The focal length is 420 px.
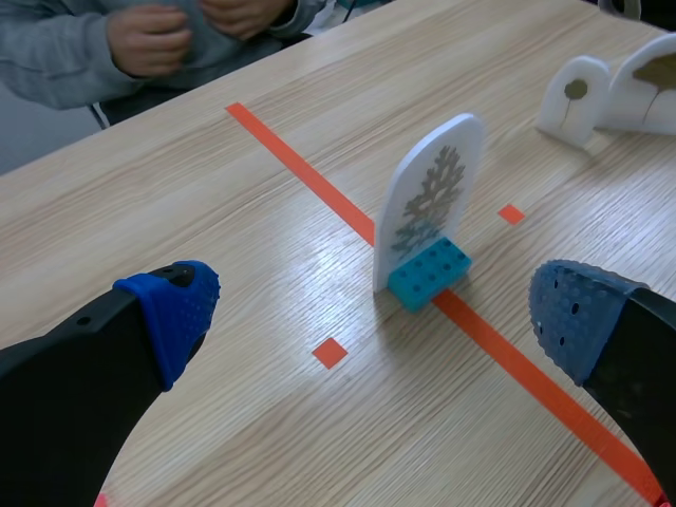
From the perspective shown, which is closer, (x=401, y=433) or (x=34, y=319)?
(x=401, y=433)

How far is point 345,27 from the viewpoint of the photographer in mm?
596

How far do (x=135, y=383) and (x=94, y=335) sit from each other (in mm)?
18

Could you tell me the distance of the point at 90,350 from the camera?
2.89 inches

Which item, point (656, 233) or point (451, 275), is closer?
point (451, 275)

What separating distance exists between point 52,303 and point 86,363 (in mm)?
352

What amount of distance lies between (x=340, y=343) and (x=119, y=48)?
0.51 metres

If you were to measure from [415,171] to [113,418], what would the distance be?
0.20 meters

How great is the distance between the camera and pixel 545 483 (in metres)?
0.26

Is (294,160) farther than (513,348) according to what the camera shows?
Yes

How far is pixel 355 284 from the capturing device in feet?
1.15

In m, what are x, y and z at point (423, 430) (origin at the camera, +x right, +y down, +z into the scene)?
(0.056, 0.116, 0.284)

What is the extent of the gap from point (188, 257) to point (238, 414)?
15.5cm

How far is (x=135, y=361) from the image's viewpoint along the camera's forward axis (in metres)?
0.09

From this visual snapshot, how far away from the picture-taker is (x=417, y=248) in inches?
12.97

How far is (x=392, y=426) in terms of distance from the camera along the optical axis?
0.29m

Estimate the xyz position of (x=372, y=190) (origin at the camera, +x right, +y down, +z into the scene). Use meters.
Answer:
(0.030, -0.071, 0.413)

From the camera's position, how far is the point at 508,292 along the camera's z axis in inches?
13.44

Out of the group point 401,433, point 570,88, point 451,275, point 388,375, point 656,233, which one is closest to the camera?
point 401,433

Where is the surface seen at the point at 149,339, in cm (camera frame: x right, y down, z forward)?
(-4.2, 1.7, 9.1)

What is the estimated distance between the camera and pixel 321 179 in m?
0.42

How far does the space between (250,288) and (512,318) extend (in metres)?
0.22

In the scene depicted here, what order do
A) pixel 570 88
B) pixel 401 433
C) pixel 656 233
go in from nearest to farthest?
1. pixel 401 433
2. pixel 656 233
3. pixel 570 88
